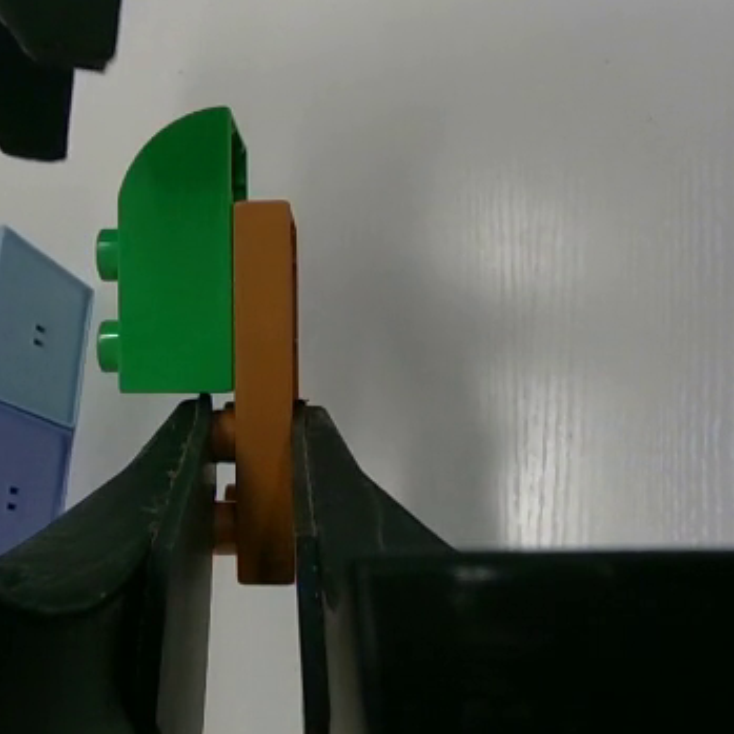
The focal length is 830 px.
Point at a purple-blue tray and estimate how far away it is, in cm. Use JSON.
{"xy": [3, 501], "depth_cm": 34.7}
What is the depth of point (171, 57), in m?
0.458
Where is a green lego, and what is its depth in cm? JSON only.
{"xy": [177, 270], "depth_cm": 14.0}
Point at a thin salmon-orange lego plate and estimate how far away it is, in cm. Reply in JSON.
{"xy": [268, 343], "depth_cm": 13.5}
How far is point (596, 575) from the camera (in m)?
0.034
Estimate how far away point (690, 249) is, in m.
0.333
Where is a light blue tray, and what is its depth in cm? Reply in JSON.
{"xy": [24, 354], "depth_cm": 36.4}
